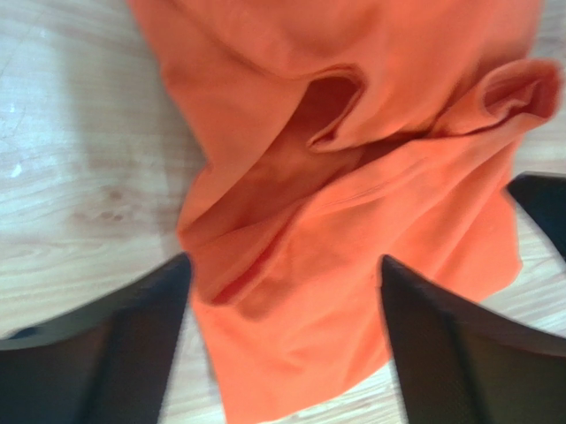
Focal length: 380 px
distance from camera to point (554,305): 39.8 centimetres
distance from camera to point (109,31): 15.2 centimetres
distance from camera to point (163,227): 19.6 centimetres
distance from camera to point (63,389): 6.4 centimetres
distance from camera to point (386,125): 18.0 centimetres
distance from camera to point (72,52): 15.0 centimetres
